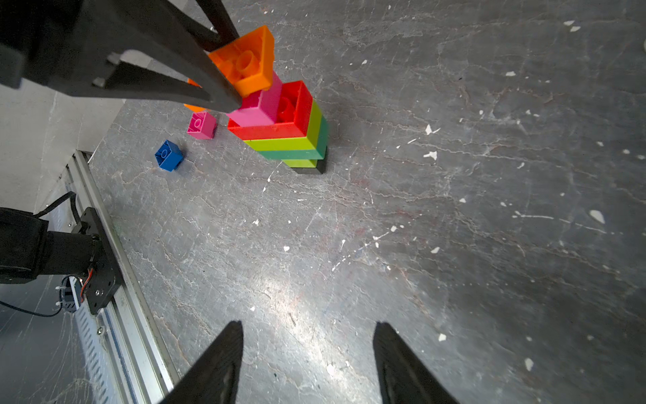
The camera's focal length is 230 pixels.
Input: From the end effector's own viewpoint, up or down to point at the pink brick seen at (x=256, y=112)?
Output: Up
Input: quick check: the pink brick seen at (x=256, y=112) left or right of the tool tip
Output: Left
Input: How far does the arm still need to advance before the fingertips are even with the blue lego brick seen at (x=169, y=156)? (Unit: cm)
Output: 27.6 centimeters
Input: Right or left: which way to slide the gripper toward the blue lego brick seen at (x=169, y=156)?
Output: Left
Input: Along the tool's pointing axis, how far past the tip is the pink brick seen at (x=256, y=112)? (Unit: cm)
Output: 9.9 centimeters
